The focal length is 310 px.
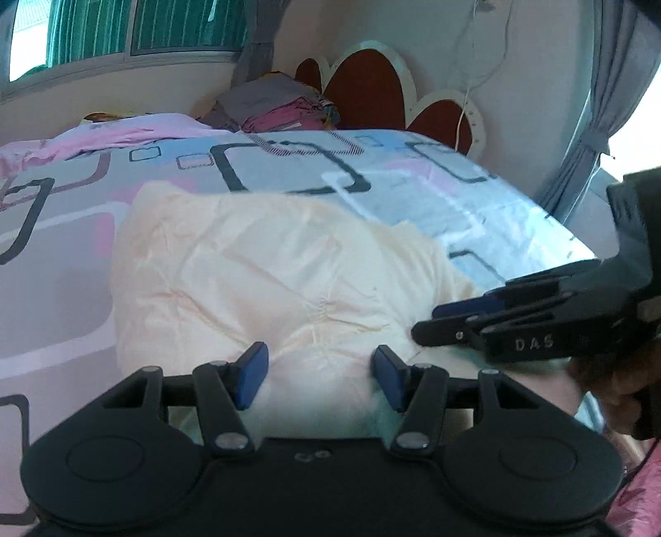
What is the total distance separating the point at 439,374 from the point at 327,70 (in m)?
1.887

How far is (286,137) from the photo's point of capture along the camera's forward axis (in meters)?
0.621

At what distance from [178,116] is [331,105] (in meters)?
0.893

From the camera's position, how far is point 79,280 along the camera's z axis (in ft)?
0.719

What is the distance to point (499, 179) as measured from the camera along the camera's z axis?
0.793 m

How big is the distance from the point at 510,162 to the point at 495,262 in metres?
0.845

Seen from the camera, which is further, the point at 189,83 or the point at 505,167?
the point at 189,83

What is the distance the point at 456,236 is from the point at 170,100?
1756mm

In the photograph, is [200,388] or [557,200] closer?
[200,388]

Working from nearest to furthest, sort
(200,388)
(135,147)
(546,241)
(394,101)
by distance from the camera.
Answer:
1. (200,388)
2. (135,147)
3. (546,241)
4. (394,101)

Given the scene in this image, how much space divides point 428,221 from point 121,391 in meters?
0.460

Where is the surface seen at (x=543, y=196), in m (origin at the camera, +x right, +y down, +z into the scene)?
(0.733, -0.298, 0.830)

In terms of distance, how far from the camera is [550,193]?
2.618 ft

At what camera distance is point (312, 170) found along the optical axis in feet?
1.660

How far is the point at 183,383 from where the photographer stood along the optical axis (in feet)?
0.290

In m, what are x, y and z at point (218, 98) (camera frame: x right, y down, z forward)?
(-0.611, -1.040, 1.433)

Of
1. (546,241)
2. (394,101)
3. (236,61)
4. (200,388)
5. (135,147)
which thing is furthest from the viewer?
(236,61)

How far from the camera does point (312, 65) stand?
5.134ft

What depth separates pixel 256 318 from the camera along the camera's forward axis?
0.152m

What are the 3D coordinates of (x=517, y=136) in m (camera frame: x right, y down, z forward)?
(0.724, -0.563, 0.917)

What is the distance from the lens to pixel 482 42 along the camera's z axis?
848 mm

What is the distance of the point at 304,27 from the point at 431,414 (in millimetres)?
2225
